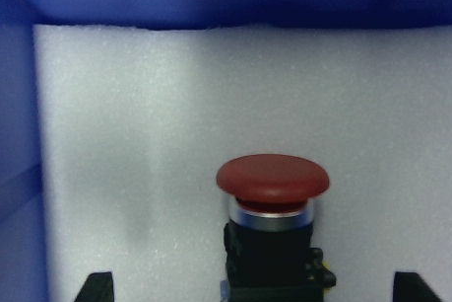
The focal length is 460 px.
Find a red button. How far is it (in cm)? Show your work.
Position in the image: (271, 179)
Endpoints: (217, 182), (328, 182)
Size in the image = 328 − 217 = 111 px
Actual size ≈ 3.7 cm
Distance = focal length × actual size ÷ size in the image = 460 × 3.7 ÷ 111 = 15.3 cm
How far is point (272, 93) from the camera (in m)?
0.175
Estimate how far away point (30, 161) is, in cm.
16.9
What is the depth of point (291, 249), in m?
0.153
